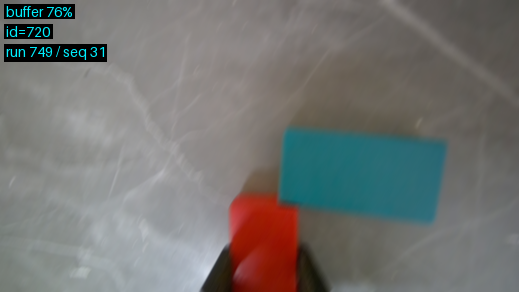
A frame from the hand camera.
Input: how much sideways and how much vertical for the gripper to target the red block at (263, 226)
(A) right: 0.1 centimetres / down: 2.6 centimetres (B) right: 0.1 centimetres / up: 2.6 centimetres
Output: B
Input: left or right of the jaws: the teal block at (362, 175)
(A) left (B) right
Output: B
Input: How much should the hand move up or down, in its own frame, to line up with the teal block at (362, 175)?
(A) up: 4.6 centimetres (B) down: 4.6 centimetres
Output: A
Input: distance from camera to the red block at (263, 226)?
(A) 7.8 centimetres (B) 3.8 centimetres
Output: A
